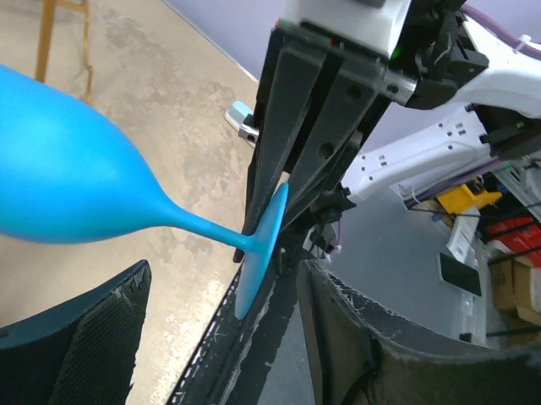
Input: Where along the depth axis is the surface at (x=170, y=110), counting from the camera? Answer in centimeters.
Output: 63.4 centimeters
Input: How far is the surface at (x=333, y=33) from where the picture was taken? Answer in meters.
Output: 0.184 meters
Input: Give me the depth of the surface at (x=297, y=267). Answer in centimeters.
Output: 63.6 centimeters
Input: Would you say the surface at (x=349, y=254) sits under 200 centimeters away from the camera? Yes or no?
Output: yes
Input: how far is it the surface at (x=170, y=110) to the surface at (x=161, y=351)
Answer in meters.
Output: 0.398 meters
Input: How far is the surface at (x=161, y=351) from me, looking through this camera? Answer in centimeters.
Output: 46.8 centimeters
